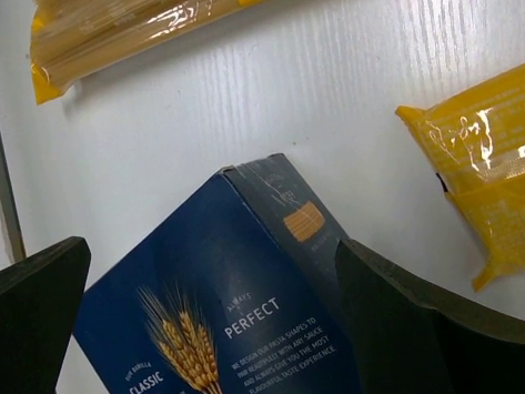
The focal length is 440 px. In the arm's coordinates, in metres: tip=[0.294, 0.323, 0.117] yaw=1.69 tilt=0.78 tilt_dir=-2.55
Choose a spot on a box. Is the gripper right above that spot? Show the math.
Box: pixel (240, 363)
Where the gripper would land: (242, 228)
Gap right in the image: about 0.000 m
Gap up in the image: about -0.059 m
Image right, in the arm's axes = (cos(yaw), sin(yaw)) = (cos(1.69), sin(1.69)) = (-0.119, 0.993)
Image up, in the arm's axes = (-sin(yaw), cos(yaw)) = (-0.993, -0.119)
Move = gap right * image right + gap up * image up = 0.000 * (-0.119, 0.993) + (-0.059) * (-0.993, -0.119) = (0.059, 0.007) m
Target = tip + move = (0.294, 0.323) + (0.059, 0.007) = (0.353, 0.330) m
Distance to move = sqrt(0.059^2 + 0.007^2) = 0.059 m
Lined up (within 0.02 m)? 0.059 >= 0.02, so no
